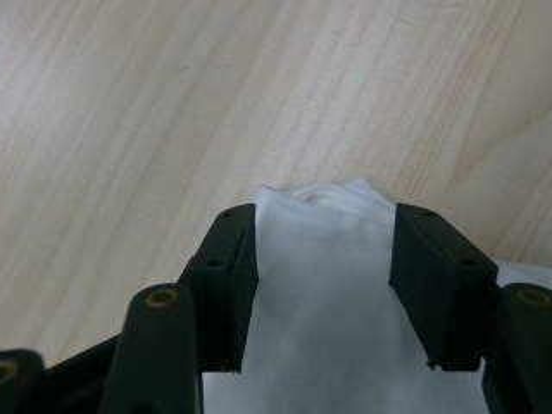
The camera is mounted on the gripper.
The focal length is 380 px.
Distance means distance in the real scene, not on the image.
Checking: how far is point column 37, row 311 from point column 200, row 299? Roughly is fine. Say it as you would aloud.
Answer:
eleven centimetres
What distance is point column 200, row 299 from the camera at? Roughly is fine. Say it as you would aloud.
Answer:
seven centimetres
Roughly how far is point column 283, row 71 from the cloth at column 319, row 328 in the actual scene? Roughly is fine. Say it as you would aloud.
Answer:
nine centimetres
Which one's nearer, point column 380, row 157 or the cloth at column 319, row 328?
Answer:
the cloth at column 319, row 328
